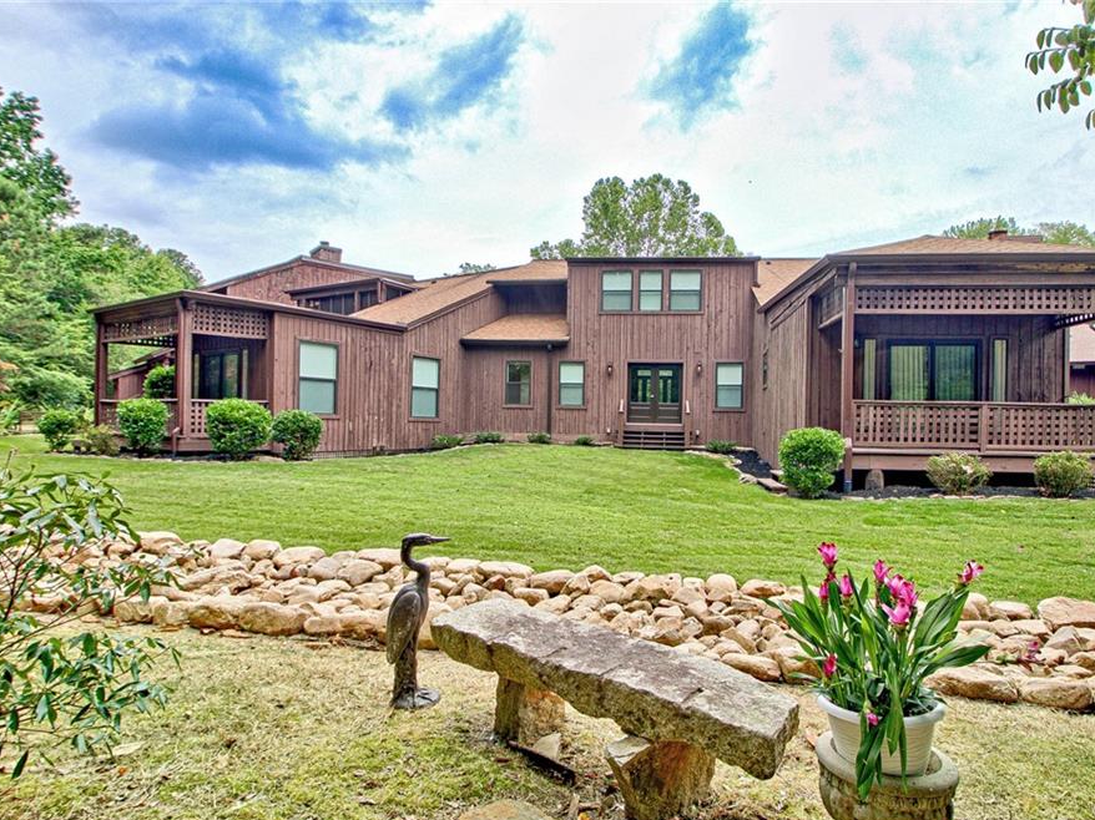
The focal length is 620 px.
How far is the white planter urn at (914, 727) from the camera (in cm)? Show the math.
Opposite edges: (816, 699), (946, 708)
Real span: about 34.3 cm
Span in pixels = sqrt((946 - 816)^2 + (708 - 699)^2) = 130 px
Depth = focal length * real span / span in pixels = 620 * 34.3 / 130 = 163.6 cm
